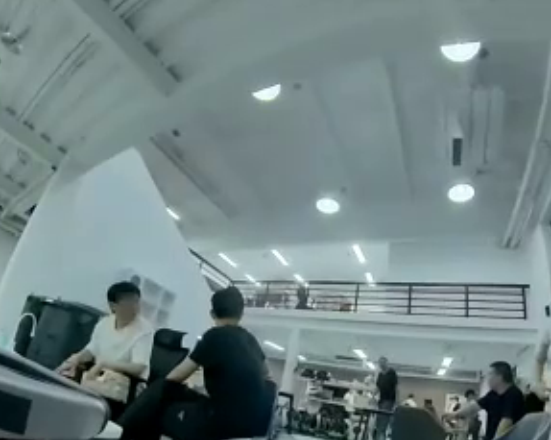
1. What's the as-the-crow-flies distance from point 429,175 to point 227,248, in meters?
5.657 m
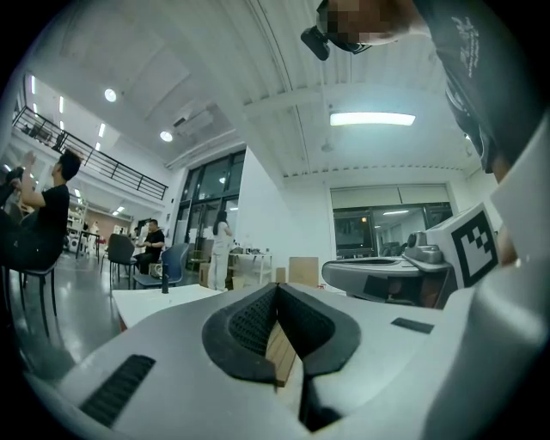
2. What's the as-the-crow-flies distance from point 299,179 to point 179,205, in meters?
5.321 m
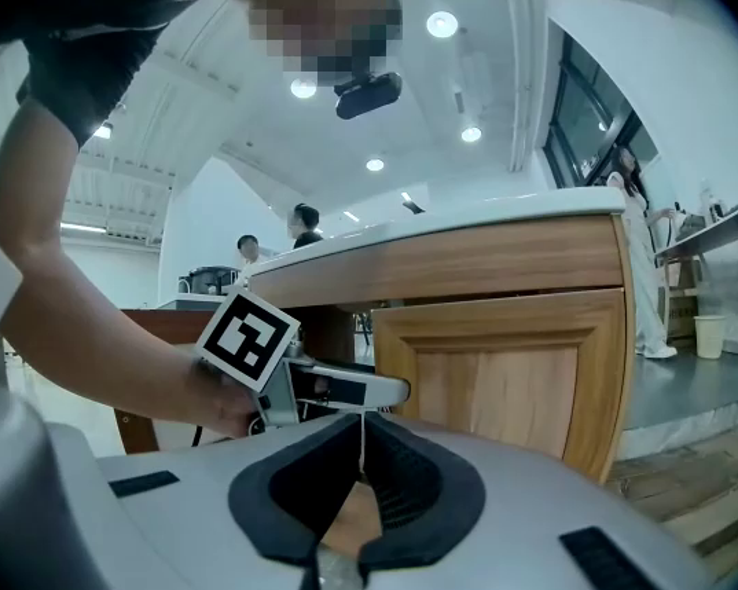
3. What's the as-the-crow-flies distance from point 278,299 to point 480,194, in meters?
7.243 m
